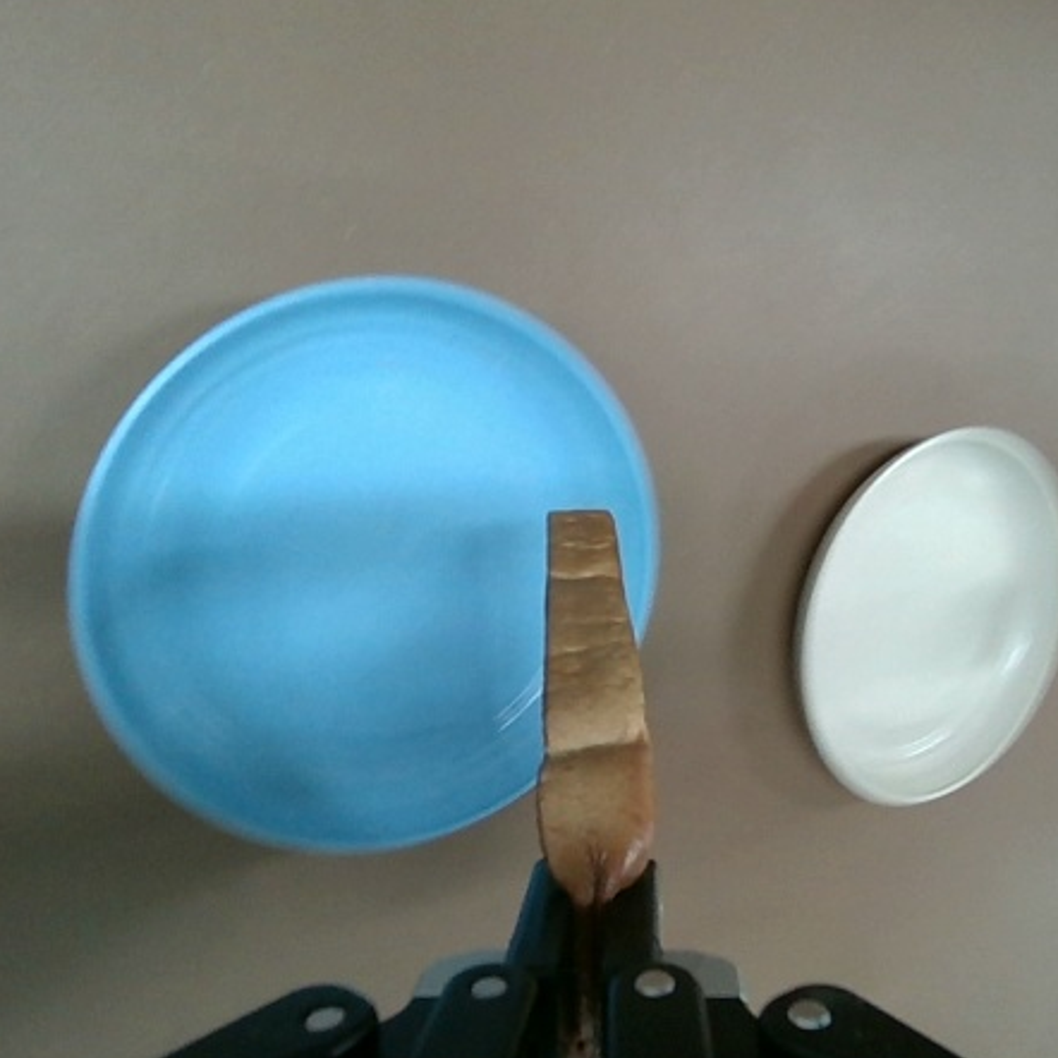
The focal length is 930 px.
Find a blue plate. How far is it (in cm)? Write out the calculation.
Position in the image: (312, 558)
Opposite edges: (184, 802), (530, 317)
Size in the image = sqrt((530 - 184)^2 + (802 - 317)^2) = 596 px
Physical size: about 20.3 cm
Depth = focal length * physical size / size in the image = 930 * 20.3 / 596 = 31.7 cm
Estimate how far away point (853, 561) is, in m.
0.461
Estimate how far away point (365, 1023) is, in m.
0.110
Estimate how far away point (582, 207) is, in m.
0.358
